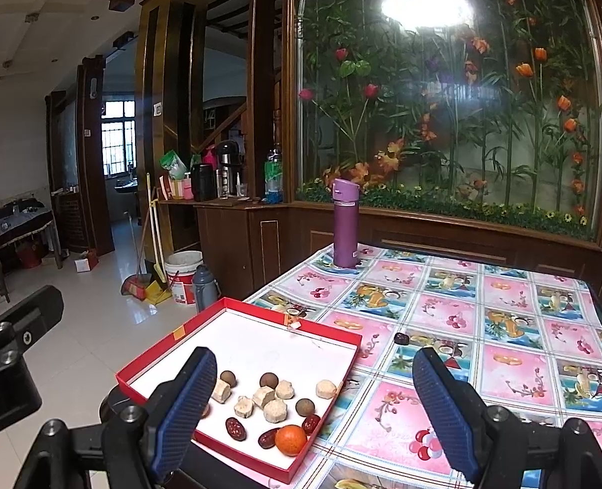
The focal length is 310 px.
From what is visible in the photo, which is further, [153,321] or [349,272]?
[153,321]

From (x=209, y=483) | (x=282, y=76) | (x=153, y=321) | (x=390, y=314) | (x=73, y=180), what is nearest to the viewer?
(x=209, y=483)

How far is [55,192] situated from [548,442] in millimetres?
5060

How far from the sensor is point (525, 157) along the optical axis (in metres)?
1.21

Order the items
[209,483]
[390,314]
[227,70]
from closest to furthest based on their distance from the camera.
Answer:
[209,483] < [390,314] < [227,70]

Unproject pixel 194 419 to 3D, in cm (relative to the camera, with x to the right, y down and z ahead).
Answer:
(-3.7, 5.8, 8.7)

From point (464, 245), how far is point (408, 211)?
0.33 metres

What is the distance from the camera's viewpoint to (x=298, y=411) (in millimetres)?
322

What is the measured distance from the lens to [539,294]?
56.9 centimetres

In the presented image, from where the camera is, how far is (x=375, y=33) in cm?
133.5

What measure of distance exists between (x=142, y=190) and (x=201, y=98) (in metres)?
0.86

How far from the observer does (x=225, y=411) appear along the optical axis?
0.32 m

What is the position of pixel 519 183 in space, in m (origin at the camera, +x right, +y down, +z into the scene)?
(1.098, -0.334, 1.253)

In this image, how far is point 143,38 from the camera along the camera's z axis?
1.85 meters

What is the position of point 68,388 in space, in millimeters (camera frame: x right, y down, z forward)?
(-1247, 725, 1148)

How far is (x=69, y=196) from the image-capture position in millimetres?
3188

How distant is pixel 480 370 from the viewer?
1.244 feet

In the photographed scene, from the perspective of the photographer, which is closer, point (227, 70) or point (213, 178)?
point (213, 178)

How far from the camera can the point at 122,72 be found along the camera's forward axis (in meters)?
3.77

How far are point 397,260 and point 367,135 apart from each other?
955mm

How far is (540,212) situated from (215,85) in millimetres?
5474

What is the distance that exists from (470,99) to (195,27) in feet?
6.89

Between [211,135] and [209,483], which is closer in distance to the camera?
[209,483]
